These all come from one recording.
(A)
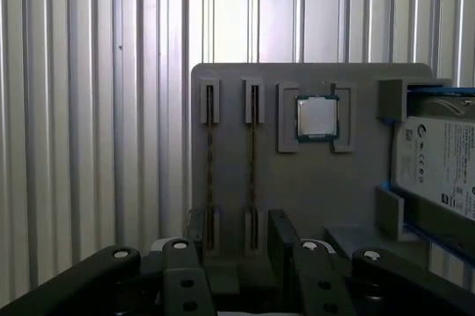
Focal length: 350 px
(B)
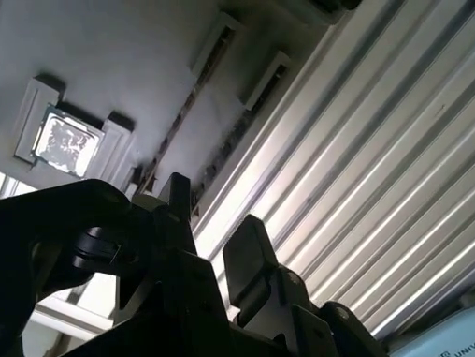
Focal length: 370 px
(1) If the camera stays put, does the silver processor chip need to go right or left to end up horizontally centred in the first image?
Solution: left
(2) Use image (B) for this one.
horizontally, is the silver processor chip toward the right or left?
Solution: left
